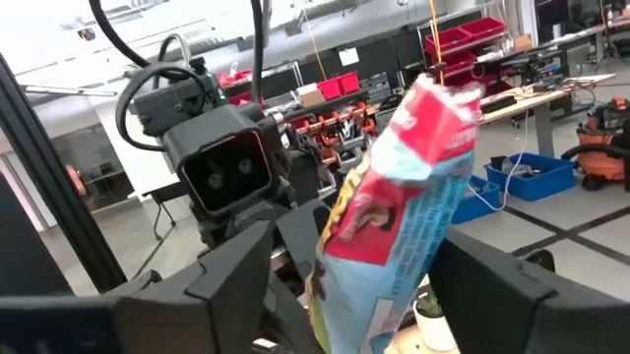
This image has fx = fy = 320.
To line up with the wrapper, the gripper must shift right.
